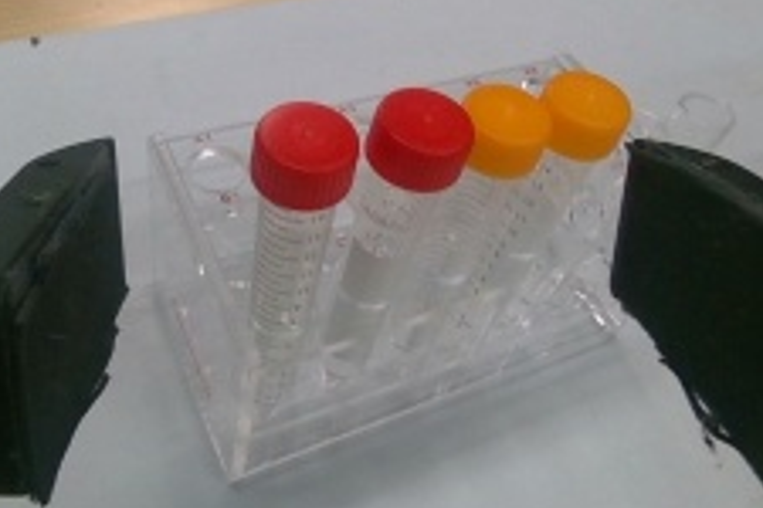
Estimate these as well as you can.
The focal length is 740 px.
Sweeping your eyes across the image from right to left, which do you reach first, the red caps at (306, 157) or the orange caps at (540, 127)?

The orange caps.

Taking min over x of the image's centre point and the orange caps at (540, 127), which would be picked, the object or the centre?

The centre.

